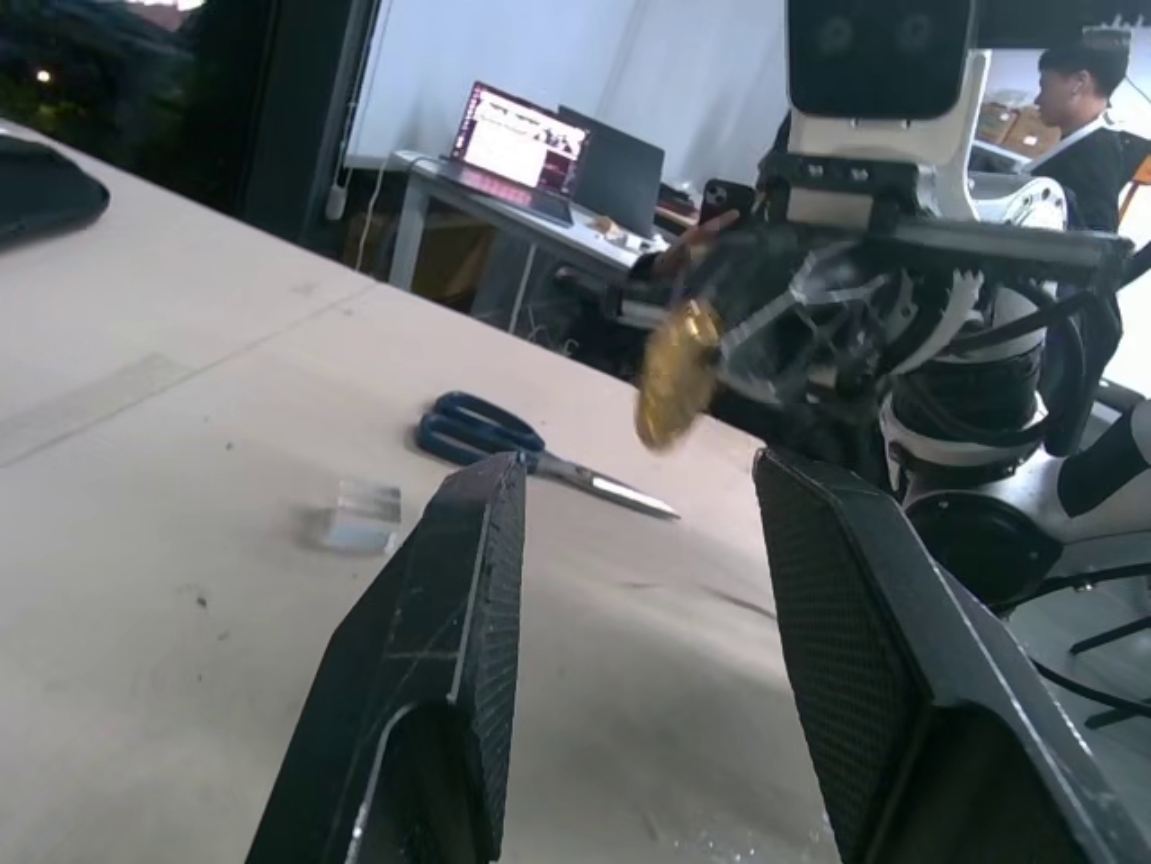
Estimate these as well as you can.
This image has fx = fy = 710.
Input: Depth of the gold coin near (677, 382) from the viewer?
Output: 10.2 centimeters
